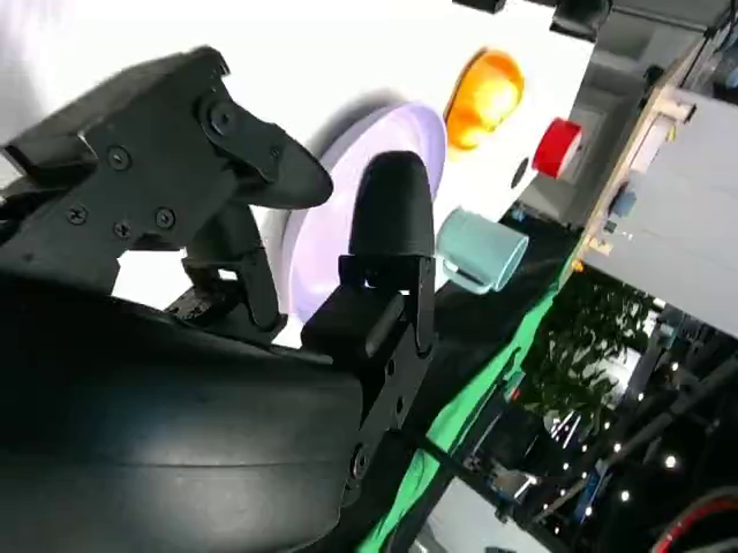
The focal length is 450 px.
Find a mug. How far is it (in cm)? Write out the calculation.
Pixel: (480, 250)
Edges: (461, 286), (491, 221)
Size in the image = sqrt((491 - 461)^2 + (286 - 221)^2) = 72 px
True size: about 8.9 cm
Depth = focal length * true size / size in the image = 450 * 8.9 / 72 = 55.6 cm
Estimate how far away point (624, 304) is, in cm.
396.9
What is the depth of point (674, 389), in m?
4.73
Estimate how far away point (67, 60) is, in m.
0.16
